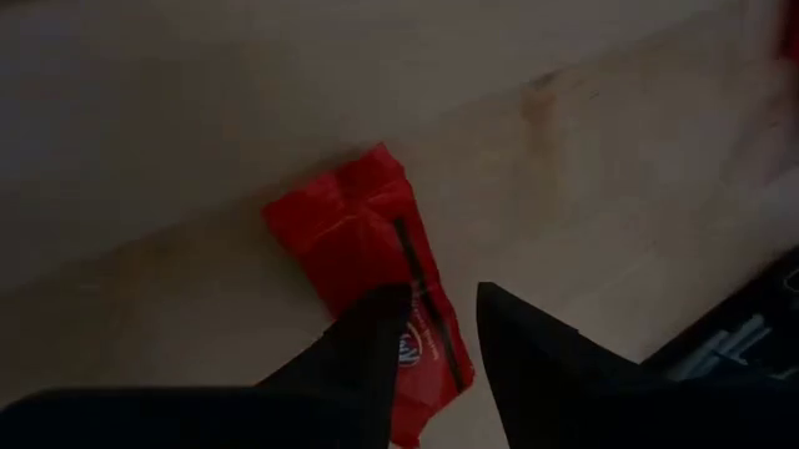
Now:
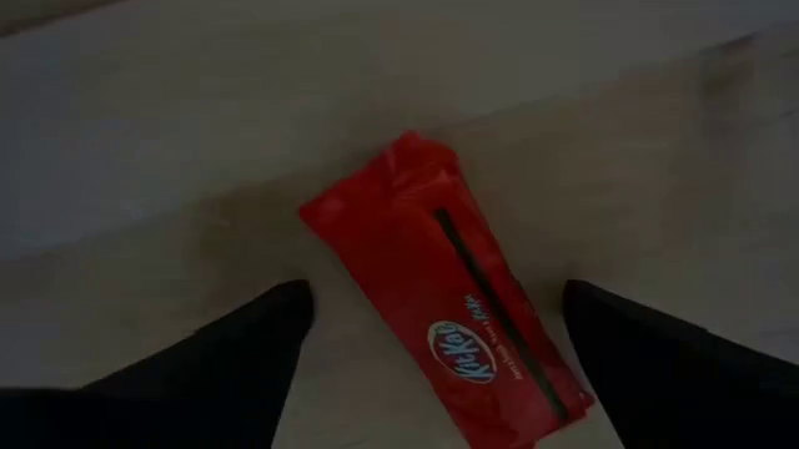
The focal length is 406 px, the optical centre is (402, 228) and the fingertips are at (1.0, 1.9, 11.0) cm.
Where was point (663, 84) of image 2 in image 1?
[502, 110]
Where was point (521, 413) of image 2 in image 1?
[433, 388]
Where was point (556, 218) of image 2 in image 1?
[439, 224]
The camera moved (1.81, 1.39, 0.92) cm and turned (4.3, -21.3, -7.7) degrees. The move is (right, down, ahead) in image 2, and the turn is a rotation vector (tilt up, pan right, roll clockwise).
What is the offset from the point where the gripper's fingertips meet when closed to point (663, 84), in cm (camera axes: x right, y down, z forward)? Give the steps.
Match in image 1: (502, 110)
Lens distortion: small
With the camera's turn undone = (502, 110) rotated by (-4.3, 21.3, 7.7) degrees = (700, 151)
Disparity in y = 151 - 84 = 67 px
Pixels from centre = 151 - 228 = -77 px
Depth = (focal length * move down - pixels from centre * move ahead) / disparity = (406 * 1.39 - (-77) * 0.92) / 67 = (564.34 - (-70.84)) / 67 = 635.18 / 67 = 9.5 cm
Right of the camera = (x - centre x) * depth / focal length = (663 - 402) * 9.5 / 406 = 6.1 cm
Down from the camera = (y - centre y) * depth / focal length = (84 - 228) * 9.5 / 406 = -3.4 cm
From the fingertips = (right, down, depth) - fingertips = (6.1, -3.4, 9.5) - (1.0, 1.9, 11.0) = (5.1, -5.3, -1.5) cm
Between the fingers? no
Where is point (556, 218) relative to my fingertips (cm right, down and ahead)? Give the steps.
Match in image 1: (439, 224)
Lens distortion: small
With the camera's turn undone = (439, 224) rotated by (-4.3, 21.3, 7.7) degrees = (602, 273)
Disparity in y = 273 - 218 = 55 px
Pixels from centre = 273 - 228 = 45 px
Depth = (focal length * move down - pixels from centre * move ahead) / disparity = (406 * 1.39 - 45 * 0.92) / 55 = (564.34 - 41.4) / 55 = 522.94 / 55 = 9.5 cm
Right of the camera = (x - centre x) * depth / focal length = (556 - 402) * 9.5 / 406 = 3.6 cm
Down from the camera = (y - centre y) * depth / focal length = (218 - 228) * 9.5 / 406 = -0.2 cm
From the fingertips = (right, down, depth) - fingertips = (3.6, -0.2, 9.5) - (1.0, 1.9, 11.0) = (2.6, -2.1, -1.5) cm
Between the fingers? no
